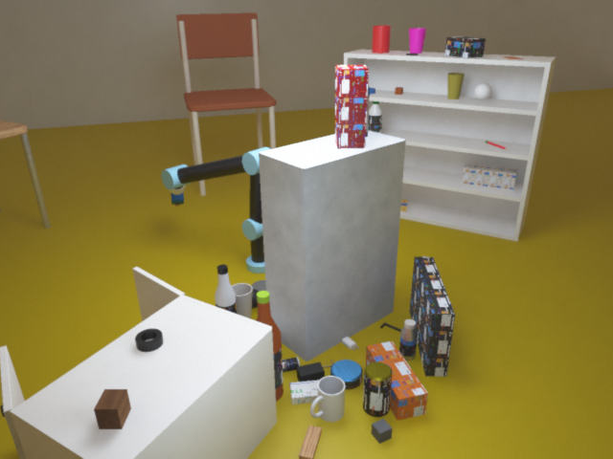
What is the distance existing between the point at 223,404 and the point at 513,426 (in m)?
0.697

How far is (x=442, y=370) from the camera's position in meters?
1.332

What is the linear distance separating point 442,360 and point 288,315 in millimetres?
429

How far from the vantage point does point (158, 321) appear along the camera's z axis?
43.88 inches

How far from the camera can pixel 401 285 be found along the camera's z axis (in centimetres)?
176.2

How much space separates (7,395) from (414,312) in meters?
1.072

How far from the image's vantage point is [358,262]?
1411 mm

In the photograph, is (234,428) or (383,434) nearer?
(234,428)

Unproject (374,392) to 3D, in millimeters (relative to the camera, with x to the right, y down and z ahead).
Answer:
(162, 385, 1178)

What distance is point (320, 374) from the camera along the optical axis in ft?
4.313

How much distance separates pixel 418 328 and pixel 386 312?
5.99 inches

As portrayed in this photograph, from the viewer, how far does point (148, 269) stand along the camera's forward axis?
189.0 cm

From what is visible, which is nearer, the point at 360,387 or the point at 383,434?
the point at 383,434

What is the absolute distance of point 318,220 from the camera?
1.247 m

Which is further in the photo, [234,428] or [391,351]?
[391,351]

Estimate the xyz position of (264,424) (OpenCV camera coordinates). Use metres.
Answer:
(-0.096, 0.449, 1.151)

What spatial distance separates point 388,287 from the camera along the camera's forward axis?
1.552m
